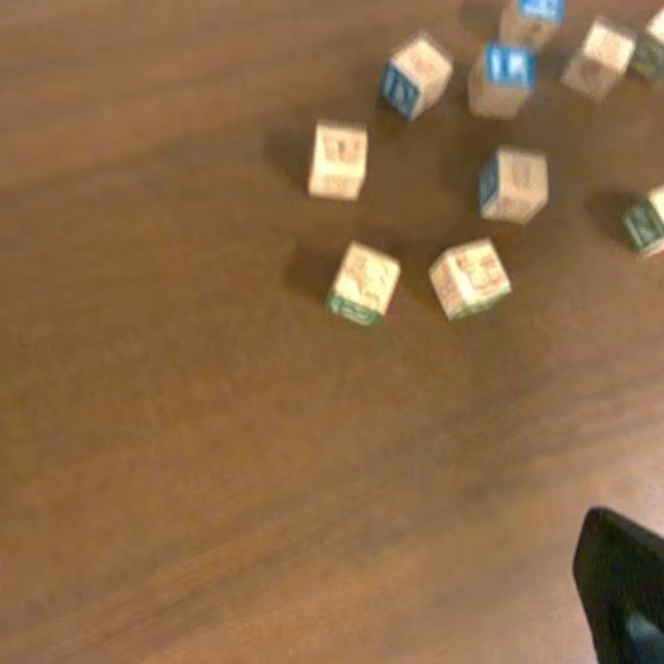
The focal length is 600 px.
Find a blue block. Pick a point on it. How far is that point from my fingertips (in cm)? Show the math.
Where the fingertips would meet: at (282, 545), depth ≈ 9.5 cm
Blue block: at (399, 89), depth ≈ 38.6 cm
Ahead = object depth - fingertip depth = 38.6 - 9.5 = 29.1 cm
Right of the fingertips ≈ 7.3 cm
Down from the fingertips ≈ -19.1 cm
Total distance = sqrt(ahead^2 + right^2 + down^2) = sqrt(29.1^2 + 7.3^2 + (-19.1)^2) = 35.6 cm
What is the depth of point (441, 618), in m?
0.31
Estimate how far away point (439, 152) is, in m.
0.39
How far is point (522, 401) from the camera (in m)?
0.35
